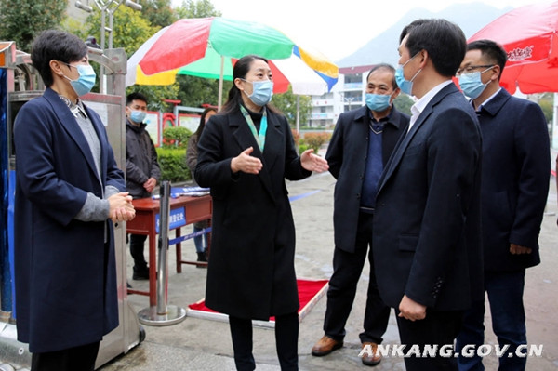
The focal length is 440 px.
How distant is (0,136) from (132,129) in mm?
1681

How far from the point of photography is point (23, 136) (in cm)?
179

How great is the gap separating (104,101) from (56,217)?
122 cm

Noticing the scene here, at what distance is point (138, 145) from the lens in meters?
4.37

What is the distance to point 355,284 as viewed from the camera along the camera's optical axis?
3.07 meters

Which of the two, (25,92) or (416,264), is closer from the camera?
(416,264)

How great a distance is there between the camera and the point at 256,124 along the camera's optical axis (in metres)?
2.51

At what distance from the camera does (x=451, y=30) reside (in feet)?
5.29

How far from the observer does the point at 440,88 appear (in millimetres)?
1660

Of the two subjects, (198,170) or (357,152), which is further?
(357,152)

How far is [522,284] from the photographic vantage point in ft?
7.93

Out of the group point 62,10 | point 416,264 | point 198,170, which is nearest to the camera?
point 416,264

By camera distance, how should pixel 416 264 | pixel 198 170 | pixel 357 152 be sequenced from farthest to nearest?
pixel 357 152 → pixel 198 170 → pixel 416 264

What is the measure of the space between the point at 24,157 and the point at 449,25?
1.72m

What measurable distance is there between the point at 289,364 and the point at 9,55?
2379 mm

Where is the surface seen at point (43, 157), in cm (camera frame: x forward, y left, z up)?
(177, 94, 11)

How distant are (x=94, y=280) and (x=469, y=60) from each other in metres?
2.27

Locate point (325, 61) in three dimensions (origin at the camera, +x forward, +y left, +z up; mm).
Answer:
(4723, -499, 1315)

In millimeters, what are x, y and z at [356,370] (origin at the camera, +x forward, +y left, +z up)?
(2867, -501, -1194)

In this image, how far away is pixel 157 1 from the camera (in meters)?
19.5

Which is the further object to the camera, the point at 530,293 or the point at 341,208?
the point at 530,293

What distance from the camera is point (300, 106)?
34500 mm

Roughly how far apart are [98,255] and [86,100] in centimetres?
115
